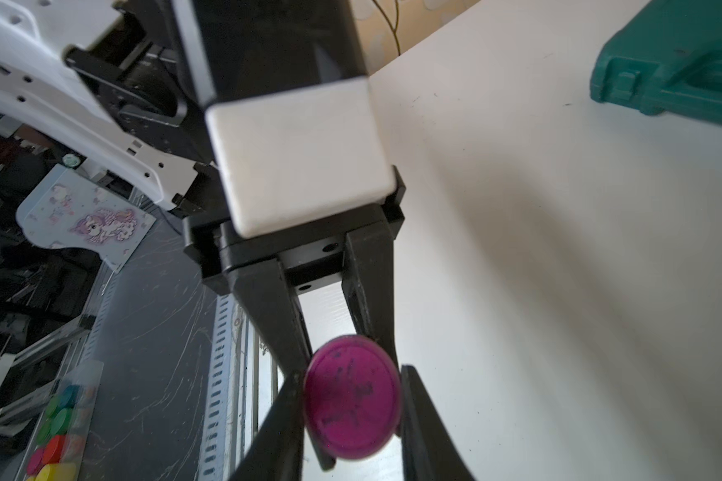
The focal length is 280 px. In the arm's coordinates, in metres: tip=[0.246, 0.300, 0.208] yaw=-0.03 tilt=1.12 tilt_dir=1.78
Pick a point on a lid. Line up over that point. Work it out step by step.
Lid: at (353, 385)
Spot straight below the gripper: (349, 387)
Error right in the picture ~ 0.004 m
Error up in the picture ~ 0.000 m
Picture right, in the arm's axes = (cos(yaw), sin(yaw)) = (cos(-0.03), sin(-0.03)) = (1.000, -0.030)
Picture up, in the arm's axes = (-sin(yaw), cos(yaw)) = (0.030, 1.000)
Move = error right * picture right + error up * picture up = 0.004 * (1.000, -0.030) + 0.000 * (0.030, 1.000) = (0.004, 0.000) m
New position = tip + move = (0.246, 0.300) + (0.004, 0.000) = (0.250, 0.300) m
Distance to move = sqrt(0.004**2 + 0.000**2) = 0.004 m
Lined up before moving (within 0.02 m)? 0.004 < 0.02, so yes
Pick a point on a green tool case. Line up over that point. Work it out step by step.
Green tool case: at (668, 63)
Spot straight below the gripper: (349, 387)
Error right in the picture ~ 0.242 m
Error up in the picture ~ 0.238 m
Picture right, in the arm's axes = (cos(yaw), sin(yaw)) = (cos(-0.03), sin(-0.03)) = (1.000, -0.030)
Picture up, in the arm's axes = (-sin(yaw), cos(yaw)) = (0.030, 1.000)
Move = error right * picture right + error up * picture up = 0.242 * (1.000, -0.030) + 0.238 * (0.030, 1.000) = (0.249, 0.231) m
New position = tip + move = (0.246, 0.300) + (0.249, 0.231) = (0.495, 0.531) m
Distance to move = sqrt(0.249**2 + 0.231**2) = 0.340 m
Lined up before moving (within 0.02 m)? 0.340 >= 0.02, so no
